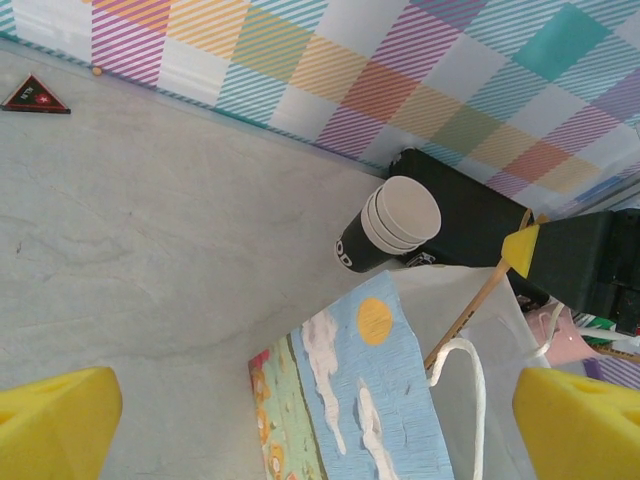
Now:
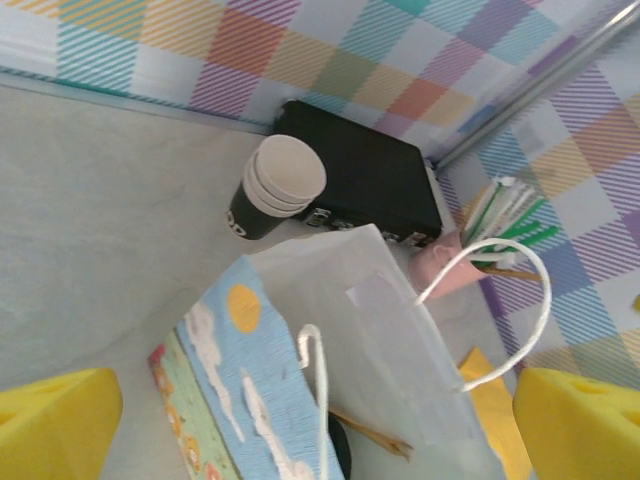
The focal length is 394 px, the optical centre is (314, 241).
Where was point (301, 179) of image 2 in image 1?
[418, 220]
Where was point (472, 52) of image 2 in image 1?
[606, 121]
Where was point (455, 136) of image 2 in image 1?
[572, 204]
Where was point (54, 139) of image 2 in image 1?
[205, 156]
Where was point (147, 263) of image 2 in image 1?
[261, 275]
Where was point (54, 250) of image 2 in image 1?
[189, 248]
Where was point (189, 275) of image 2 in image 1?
[295, 293]
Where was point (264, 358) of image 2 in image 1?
[388, 371]
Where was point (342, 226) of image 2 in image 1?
hidden
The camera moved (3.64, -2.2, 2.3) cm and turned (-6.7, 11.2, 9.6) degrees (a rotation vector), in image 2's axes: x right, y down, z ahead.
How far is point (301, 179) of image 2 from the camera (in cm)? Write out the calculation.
In image 1: (418, 220)
Lens distortion: small
With the camera's turn undone = (418, 220) rotated by (6.7, -11.2, -9.6) degrees = (331, 164)
Parallax in x = 331 - 301 = 30 px
Pixels from centre = 331 - 314 = 17 px
Depth = (focal length * move right - pixels from centre * move ahead) / parallax = (394 * 3.64 - 17 * 2.3) / 30 = (1434.16 - 39.1) / 30 = 1395.06 / 30 = 46.5 cm
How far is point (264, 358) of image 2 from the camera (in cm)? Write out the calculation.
In image 1: (388, 371)
Lens distortion: small
With the camera's turn undone = (388, 371) rotated by (6.7, -11.2, -9.6) degrees = (325, 312)
Parallax in x = 325 - 264 = 61 px
Pixels from centre = 325 - 314 = 11 px
Depth = (focal length * move right - pixels from centre * move ahead) / parallax = (394 * 3.64 - 11 * 2.3) / 61 = (1434.16 - 25.3) / 61 = 1408.86 / 61 = 23.1 cm
